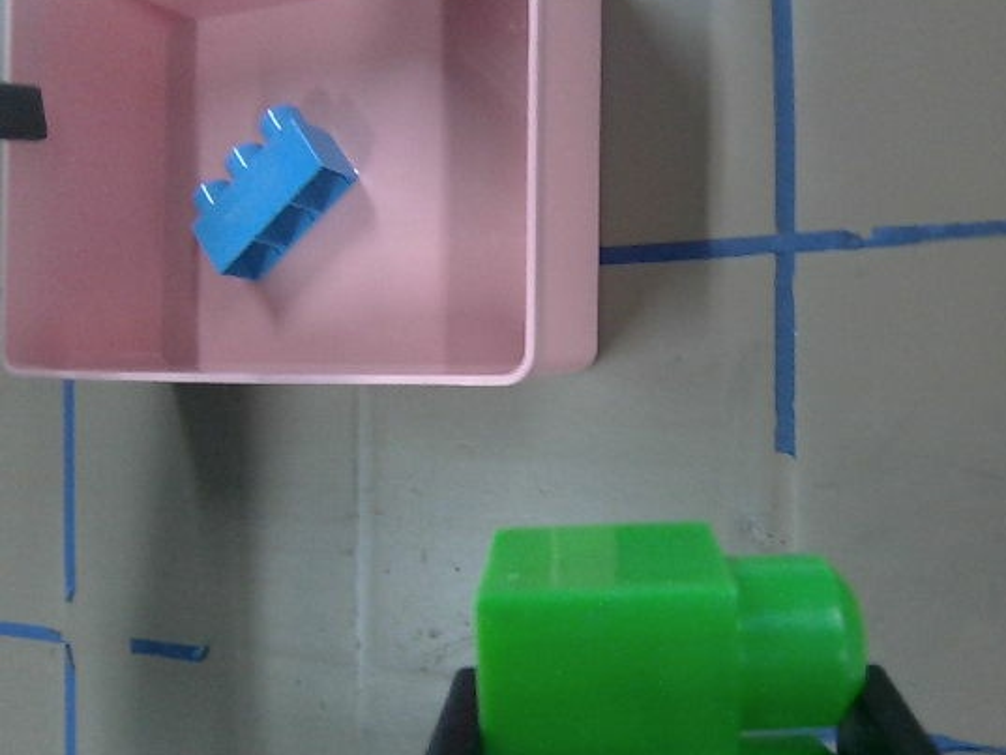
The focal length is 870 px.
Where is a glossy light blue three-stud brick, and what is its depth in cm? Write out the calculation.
Location: (285, 180)
Opposite edges: (206, 254), (325, 132)
Span in pixels = sqrt((325 - 206)^2 + (254 - 132)^2) = 170 px
Physical span ≈ 10.0 cm
Depth = focal length * physical span / span in pixels = 870 * 10.0 / 170 = 51.2 cm
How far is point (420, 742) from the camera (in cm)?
50.5
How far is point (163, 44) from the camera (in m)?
0.563
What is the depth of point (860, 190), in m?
0.421
